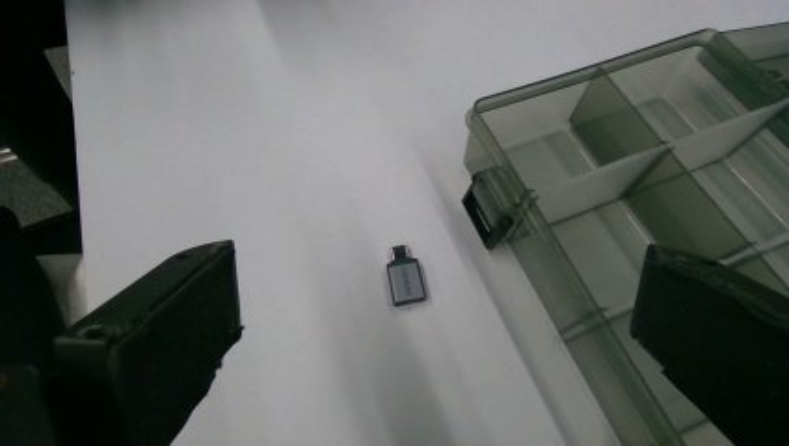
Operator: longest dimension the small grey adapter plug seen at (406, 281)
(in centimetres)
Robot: Approximately 2.6 cm
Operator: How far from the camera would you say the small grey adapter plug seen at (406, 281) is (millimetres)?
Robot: Approximately 174 mm
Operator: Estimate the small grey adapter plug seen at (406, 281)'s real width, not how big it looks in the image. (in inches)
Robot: Approximately 0.6 in
